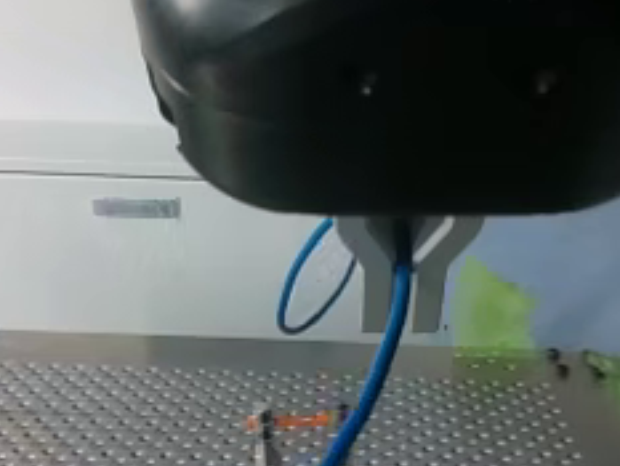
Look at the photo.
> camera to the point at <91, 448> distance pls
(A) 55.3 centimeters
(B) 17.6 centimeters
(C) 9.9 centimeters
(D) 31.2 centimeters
A
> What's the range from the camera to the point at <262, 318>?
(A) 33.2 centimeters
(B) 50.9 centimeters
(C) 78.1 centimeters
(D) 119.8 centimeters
D
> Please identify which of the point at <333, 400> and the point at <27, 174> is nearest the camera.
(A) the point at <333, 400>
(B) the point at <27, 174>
A
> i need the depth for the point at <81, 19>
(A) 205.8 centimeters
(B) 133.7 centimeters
B
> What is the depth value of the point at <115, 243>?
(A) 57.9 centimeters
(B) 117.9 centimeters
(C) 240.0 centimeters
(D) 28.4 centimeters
B
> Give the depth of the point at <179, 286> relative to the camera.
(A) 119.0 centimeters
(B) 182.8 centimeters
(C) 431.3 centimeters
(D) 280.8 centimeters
A
